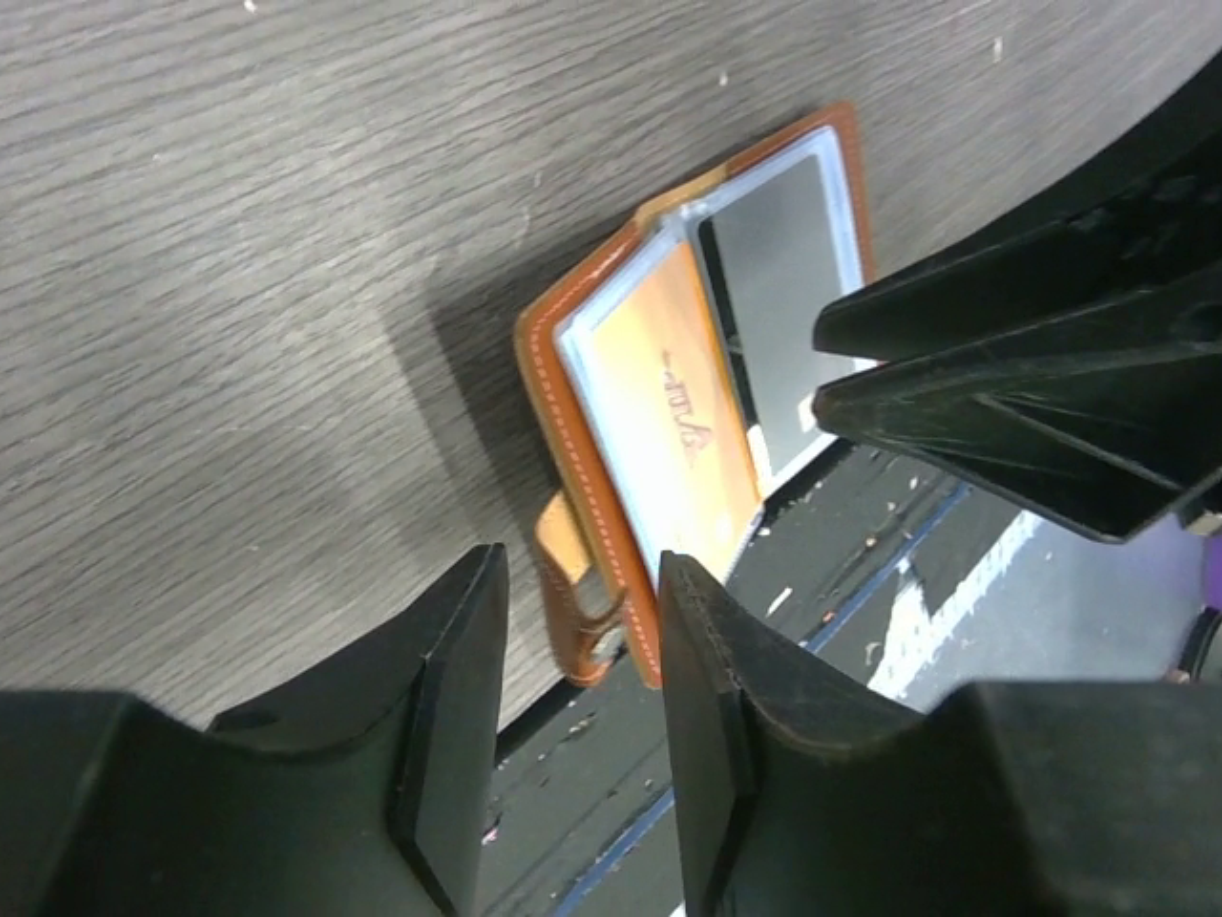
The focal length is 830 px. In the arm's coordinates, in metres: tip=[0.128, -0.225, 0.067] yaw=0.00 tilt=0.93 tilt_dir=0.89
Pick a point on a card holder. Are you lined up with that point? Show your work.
Card holder: at (674, 392)
Spot straight below the gripper: (423, 503)
Error right in the image ≈ 0.062 m
Error up in the image ≈ 0.023 m
Image right, in the arm's axes = (cos(yaw), sin(yaw)) = (cos(0.00), sin(0.00)) = (1.000, 0.000)
Image up, in the arm's axes = (-sin(yaw), cos(yaw)) = (0.000, 1.000)
Move = error right × image right + error up × image up = 0.062 × (1.000, 0.000) + 0.023 × (0.000, 1.000) = (0.062, 0.023) m
Target = tip + move = (0.128, -0.225) + (0.062, 0.023) = (0.190, -0.202) m
Distance to move = √(0.062² + 0.023²) = 0.066 m
Lined up (within 0.02 m)? 0.066 ≥ 0.02, so no
